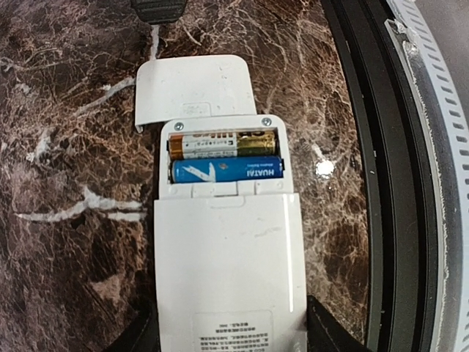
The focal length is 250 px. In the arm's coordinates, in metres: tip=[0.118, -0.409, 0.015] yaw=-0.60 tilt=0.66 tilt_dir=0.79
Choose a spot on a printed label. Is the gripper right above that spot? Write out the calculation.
Printed label: pixel (245, 331)
Going straight down, the gripper lands at: (234, 310)
Error right in the image ~ 0.002 m
Error up in the image ~ -0.005 m
Image right, in the arm's axes = (cos(yaw), sin(yaw)) = (cos(-0.60), sin(-0.60)) = (0.825, -0.565)
Image up, in the arm's axes = (-sin(yaw), cos(yaw)) = (0.565, 0.825)
Move = error right * image right + error up * image up = 0.002 * (0.825, -0.565) + (-0.005) * (0.565, 0.825) = (-0.001, -0.005) m
Goal = tip + move = (0.118, -0.409) + (-0.001, -0.005) = (0.117, -0.414) m
Distance to move = sqrt((-0.001)**2 + (-0.005)**2) = 0.005 m
Lined up (within 0.02 m)? 0.005 < 0.02, so yes
